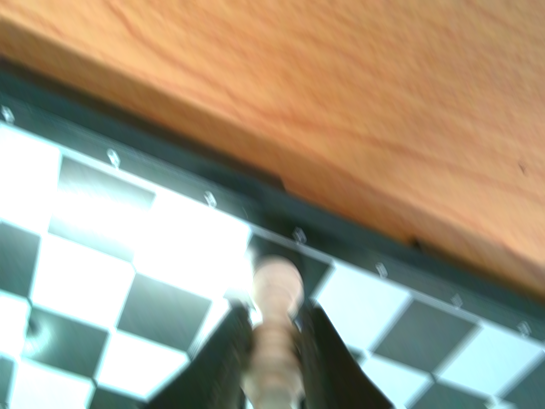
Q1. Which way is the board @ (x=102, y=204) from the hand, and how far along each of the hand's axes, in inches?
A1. left: 2.2, up: 1.0 and forward: 1.0

